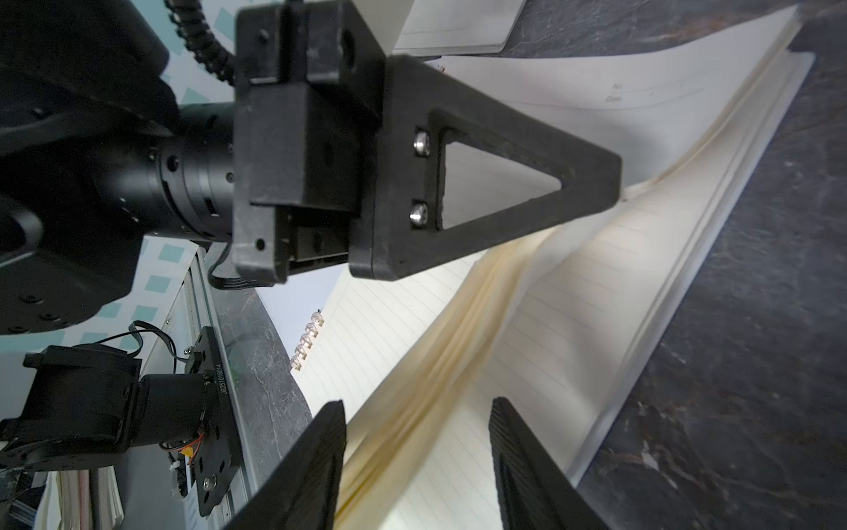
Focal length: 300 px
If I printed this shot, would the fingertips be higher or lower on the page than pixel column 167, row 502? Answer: The fingertips are higher in the shot.
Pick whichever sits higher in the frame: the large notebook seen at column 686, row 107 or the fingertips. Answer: In the frame, the large notebook seen at column 686, row 107 appears higher than the fingertips.
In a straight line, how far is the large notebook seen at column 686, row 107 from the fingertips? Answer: About 16.0 centimeters from the large notebook seen at column 686, row 107.
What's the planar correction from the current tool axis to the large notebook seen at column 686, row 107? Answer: In the gripper's frame, pointing the fingers straight at the large notebook seen at column 686, row 107 calls for a shift of 11.3 centimeters to the right and 8.5 centimeters up.
